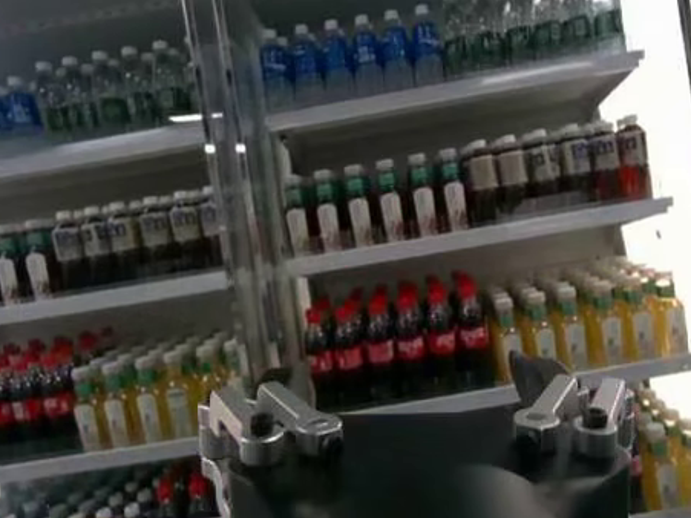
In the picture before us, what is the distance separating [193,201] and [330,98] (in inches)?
15.96

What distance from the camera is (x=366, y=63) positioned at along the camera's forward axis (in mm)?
1218

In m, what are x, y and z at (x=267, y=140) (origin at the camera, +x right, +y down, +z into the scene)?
(-0.173, -0.268, 1.169)

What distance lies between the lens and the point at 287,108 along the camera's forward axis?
3.897 ft

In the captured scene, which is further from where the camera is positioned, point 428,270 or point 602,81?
point 428,270

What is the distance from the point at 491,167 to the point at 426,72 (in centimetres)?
28.4

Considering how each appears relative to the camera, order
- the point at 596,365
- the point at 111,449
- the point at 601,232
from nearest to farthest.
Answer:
the point at 596,365 → the point at 111,449 → the point at 601,232

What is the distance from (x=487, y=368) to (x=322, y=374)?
1.232ft

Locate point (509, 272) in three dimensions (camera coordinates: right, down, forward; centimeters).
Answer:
(47.5, 3.7, 142.8)

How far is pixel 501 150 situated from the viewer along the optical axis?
3.761 ft

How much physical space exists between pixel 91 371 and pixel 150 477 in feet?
1.153

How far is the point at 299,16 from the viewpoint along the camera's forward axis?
149.1cm

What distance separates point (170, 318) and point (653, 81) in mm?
1584

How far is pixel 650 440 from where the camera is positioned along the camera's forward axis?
102.7 centimetres

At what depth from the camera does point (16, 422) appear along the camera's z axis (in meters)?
1.260

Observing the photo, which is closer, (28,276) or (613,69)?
(613,69)

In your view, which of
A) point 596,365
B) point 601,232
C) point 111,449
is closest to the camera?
point 596,365

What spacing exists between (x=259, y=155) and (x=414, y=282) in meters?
0.570

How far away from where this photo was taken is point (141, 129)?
50.83 inches

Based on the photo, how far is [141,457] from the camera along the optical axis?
118.9 cm

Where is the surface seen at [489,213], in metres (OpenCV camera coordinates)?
(0.338, -0.106, 1.161)

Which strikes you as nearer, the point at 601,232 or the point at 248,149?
the point at 248,149

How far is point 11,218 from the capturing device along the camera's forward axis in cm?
165.8
